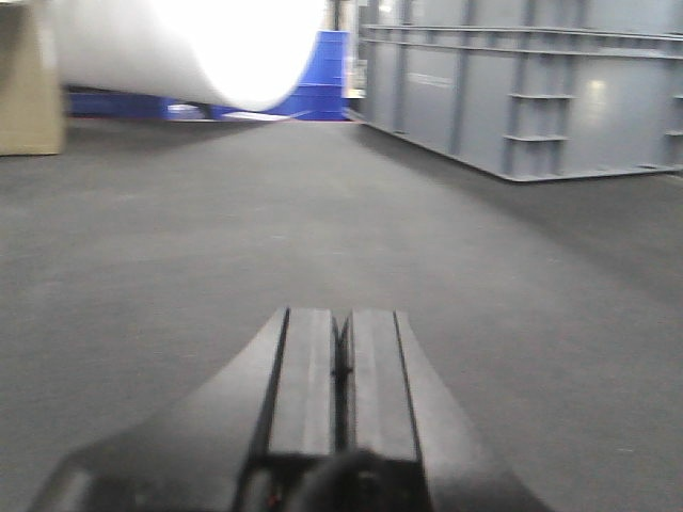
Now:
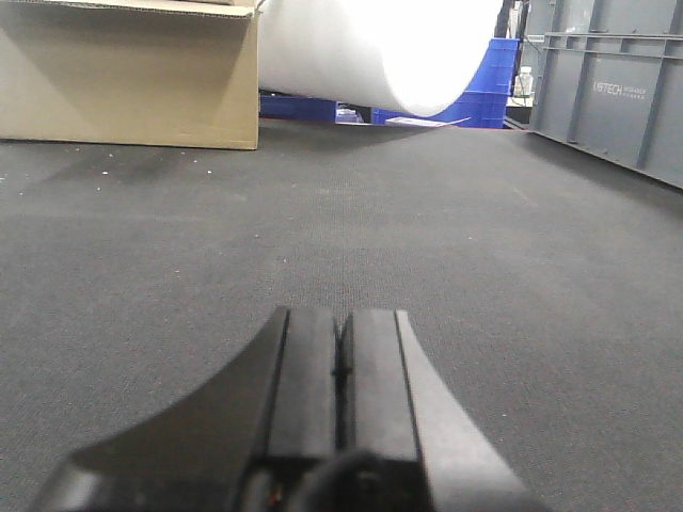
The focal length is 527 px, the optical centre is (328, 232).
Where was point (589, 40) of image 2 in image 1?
[402, 32]
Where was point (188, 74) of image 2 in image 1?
out of view
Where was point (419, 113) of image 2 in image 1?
[251, 107]
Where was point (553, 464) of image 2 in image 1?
hidden
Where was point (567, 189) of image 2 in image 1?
[385, 178]
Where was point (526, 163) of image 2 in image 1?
[352, 155]
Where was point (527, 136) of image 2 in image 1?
[358, 127]
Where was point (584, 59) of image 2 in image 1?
[399, 50]
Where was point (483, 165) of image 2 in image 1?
[309, 159]
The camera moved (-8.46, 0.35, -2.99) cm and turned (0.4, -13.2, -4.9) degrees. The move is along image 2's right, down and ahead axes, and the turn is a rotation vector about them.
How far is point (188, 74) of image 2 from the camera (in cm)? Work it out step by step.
In image 1: out of view, so can't triangulate
Depth ≈ 90.0 cm
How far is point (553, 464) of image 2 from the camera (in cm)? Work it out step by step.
In image 1: hidden, so can't triangulate
Depth ≈ 28.9 cm
